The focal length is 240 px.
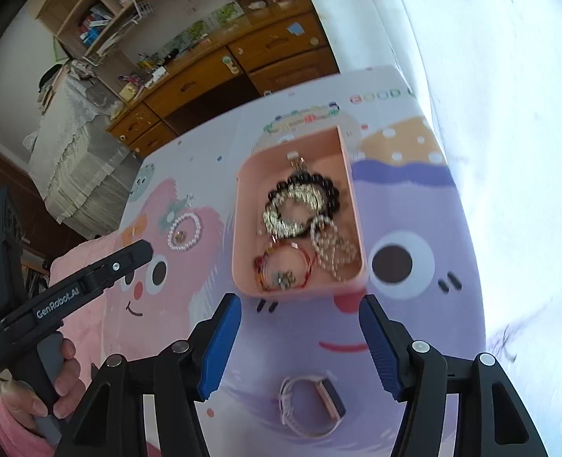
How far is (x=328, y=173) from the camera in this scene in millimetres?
292

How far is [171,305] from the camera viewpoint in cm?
32.7

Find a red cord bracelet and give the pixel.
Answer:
[285,265]

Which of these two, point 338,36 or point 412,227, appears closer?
point 412,227

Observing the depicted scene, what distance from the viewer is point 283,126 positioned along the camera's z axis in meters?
0.376

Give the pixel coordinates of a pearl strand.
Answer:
(329,246)

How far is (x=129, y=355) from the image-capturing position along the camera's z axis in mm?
333

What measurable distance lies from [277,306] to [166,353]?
0.191 metres

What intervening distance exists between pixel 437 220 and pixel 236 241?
21.5 cm

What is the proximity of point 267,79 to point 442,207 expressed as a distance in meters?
0.899

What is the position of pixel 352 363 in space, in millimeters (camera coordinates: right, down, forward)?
(66, 127, 194)

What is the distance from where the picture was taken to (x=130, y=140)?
3.673ft

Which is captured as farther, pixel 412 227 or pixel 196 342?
pixel 412 227

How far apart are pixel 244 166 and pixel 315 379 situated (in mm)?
258

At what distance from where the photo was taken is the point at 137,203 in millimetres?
512

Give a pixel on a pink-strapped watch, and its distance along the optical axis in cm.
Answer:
(313, 407), 18.9 cm

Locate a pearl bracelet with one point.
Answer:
[185,232]

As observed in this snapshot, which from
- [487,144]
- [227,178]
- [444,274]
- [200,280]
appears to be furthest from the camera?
[227,178]

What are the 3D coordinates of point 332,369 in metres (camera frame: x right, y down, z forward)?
(0.048, 0.135, 0.199)

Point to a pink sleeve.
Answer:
(15, 437)

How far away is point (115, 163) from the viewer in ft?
3.937

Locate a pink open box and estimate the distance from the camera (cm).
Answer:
(246, 214), 28.6 cm

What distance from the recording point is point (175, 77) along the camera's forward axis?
0.815 meters
